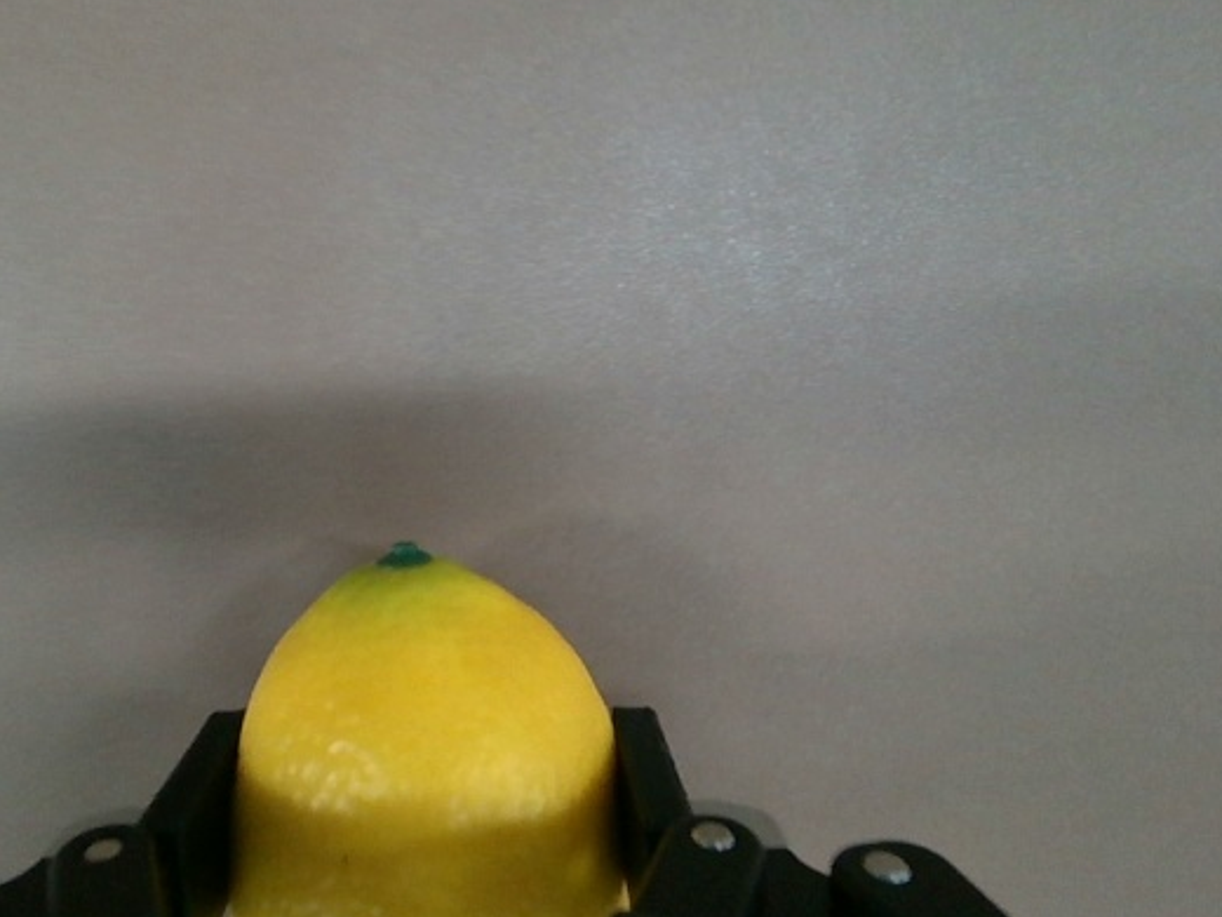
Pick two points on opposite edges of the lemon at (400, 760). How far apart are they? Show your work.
Actual size ≈ 5.3 cm
Opposite edges: (238, 760), (612, 760)
Size in pixels = 612 − 238 = 374 px
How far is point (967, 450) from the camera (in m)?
0.18
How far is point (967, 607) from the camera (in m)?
0.18
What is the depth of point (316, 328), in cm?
17.4
